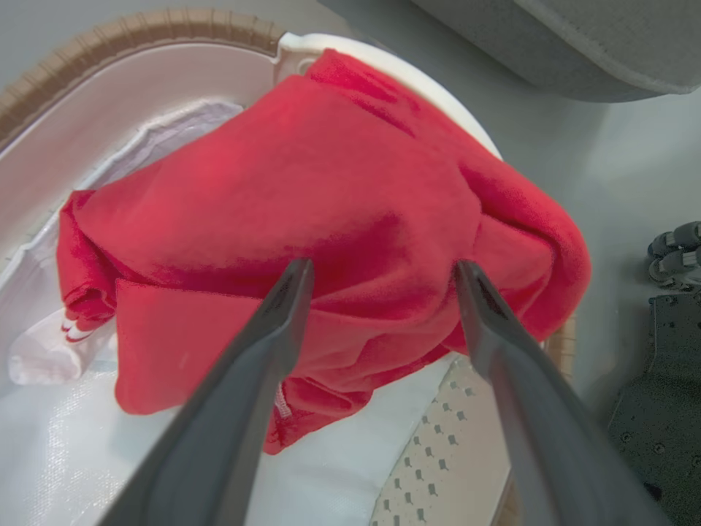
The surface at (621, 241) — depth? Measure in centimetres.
Estimated at 42.9 cm.
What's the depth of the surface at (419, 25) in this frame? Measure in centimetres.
Looks like 38.5 cm.
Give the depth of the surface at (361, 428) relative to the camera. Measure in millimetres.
I'd estimate 233 mm.
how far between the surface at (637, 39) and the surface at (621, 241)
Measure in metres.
Close to 0.291 m.
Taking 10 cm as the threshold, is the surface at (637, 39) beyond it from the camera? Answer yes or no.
Yes
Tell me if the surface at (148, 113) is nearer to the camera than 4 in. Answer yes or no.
No
